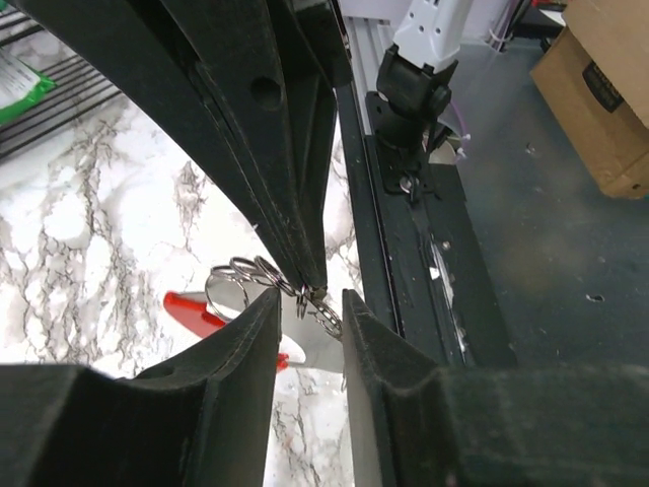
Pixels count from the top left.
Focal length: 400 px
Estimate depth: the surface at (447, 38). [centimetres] 41.1 centimeters
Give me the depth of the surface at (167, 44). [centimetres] 9.3 centimeters
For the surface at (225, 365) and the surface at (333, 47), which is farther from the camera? the surface at (333, 47)
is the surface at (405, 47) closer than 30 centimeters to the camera no
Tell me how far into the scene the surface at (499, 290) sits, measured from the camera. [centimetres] 47.8 centimeters
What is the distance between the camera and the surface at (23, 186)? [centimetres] 46.0 centimeters
